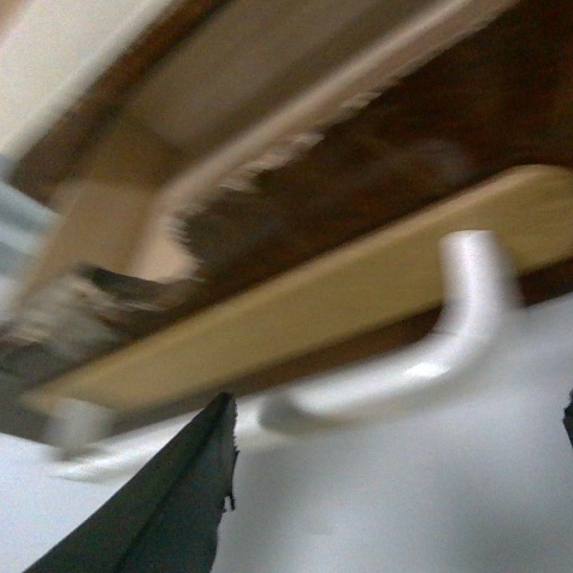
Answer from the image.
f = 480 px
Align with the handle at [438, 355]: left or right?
right
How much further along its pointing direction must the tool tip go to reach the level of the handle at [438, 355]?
approx. 1cm
